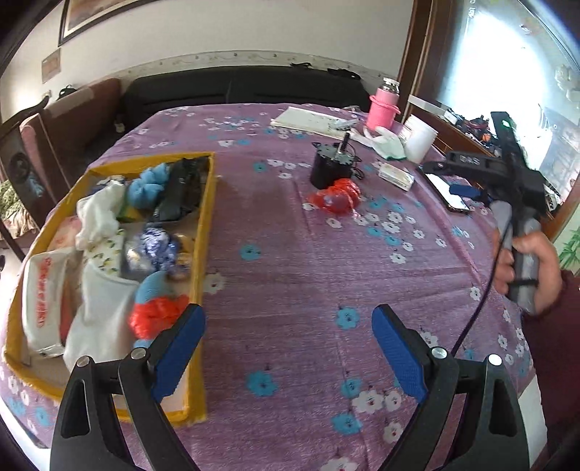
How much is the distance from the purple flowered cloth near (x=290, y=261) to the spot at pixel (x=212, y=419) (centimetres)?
16.5 cm

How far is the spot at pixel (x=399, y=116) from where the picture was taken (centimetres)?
135.0 cm

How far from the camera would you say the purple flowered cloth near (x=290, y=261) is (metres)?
0.227 m

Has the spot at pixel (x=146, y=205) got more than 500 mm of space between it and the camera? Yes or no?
no

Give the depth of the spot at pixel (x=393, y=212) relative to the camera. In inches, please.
12.3 in

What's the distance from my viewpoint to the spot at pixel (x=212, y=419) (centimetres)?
11.6 cm

